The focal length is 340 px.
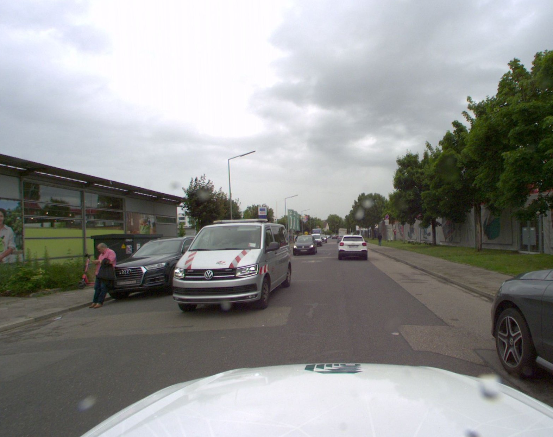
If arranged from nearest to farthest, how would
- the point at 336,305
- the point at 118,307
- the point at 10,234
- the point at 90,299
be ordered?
the point at 336,305 < the point at 118,307 < the point at 90,299 < the point at 10,234

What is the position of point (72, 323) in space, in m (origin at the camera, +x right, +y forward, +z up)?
(-4.02, 7.56, -2.13)

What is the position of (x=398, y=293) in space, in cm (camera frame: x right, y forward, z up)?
(322, 844, -193)

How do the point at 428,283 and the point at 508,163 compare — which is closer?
the point at 428,283

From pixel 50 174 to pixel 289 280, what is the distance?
14.3 metres

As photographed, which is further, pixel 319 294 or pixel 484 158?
pixel 484 158

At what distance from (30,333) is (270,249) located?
4.78 meters

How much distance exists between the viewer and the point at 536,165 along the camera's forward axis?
1090 centimetres

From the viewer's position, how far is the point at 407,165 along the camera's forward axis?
30.8 metres

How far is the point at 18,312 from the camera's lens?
9222mm

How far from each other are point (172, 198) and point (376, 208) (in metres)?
50.8

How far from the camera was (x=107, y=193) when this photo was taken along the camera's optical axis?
75.5 ft

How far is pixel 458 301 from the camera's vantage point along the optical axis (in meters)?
7.39

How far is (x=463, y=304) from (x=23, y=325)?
9.60 m

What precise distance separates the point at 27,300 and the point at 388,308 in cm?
1033

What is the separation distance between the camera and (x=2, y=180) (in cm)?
1668

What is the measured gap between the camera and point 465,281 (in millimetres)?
9948

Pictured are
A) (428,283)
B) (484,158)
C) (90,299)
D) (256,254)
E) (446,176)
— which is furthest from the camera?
(446,176)

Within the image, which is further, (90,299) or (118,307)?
(90,299)

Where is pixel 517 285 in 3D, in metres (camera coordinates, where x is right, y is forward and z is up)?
(2.65, 3.34, -0.71)

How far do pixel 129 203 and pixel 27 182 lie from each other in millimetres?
7942

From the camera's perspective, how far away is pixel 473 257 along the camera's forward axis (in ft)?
51.9

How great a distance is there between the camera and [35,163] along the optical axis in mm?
16310
